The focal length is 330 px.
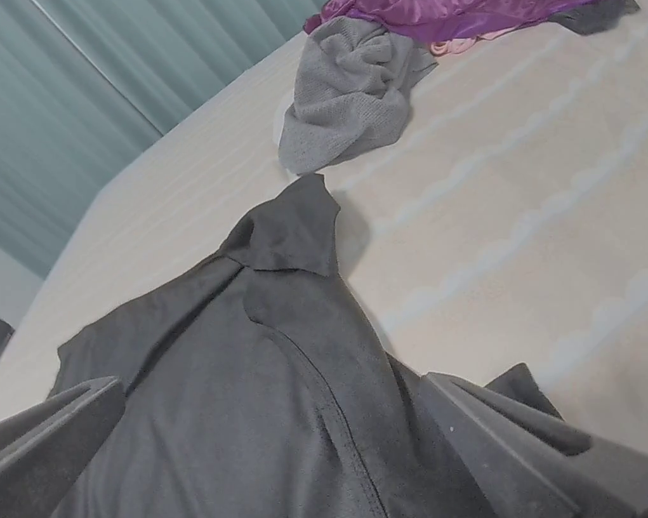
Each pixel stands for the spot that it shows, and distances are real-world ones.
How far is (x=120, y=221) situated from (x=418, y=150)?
742 mm

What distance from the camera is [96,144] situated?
1.416 m

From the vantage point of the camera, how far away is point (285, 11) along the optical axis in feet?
3.964

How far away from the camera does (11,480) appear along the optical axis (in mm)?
38

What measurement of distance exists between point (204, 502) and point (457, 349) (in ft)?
0.624

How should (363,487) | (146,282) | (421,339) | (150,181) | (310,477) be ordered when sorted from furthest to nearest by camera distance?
1. (150,181)
2. (146,282)
3. (421,339)
4. (310,477)
5. (363,487)

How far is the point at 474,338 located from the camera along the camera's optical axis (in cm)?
18.4

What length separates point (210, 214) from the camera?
455 mm

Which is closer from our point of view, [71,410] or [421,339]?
[71,410]

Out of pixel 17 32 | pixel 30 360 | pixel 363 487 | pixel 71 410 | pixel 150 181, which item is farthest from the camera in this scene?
pixel 17 32

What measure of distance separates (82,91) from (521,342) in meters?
1.860

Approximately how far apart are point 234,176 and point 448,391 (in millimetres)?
468

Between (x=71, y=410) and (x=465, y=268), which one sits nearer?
(x=71, y=410)

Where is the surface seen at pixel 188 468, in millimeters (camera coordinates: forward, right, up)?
(213, -95, -160)

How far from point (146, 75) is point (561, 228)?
167.3 cm

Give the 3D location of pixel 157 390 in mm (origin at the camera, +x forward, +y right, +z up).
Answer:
(282, -155, -131)

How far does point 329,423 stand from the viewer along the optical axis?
181mm

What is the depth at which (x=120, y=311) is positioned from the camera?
0.403m

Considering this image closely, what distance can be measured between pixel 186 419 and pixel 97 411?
0.670 feet

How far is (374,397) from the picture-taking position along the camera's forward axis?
0.175 m

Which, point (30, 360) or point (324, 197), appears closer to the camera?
point (324, 197)

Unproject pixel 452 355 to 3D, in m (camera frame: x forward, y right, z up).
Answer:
(0.185, 0.074, -0.055)

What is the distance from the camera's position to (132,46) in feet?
3.753
